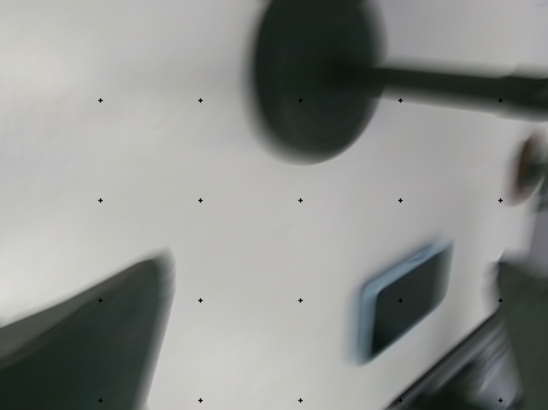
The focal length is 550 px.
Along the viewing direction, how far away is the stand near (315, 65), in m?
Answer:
Maybe 0.318 m.
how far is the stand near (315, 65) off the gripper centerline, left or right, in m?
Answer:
Looks like 0.010 m left.
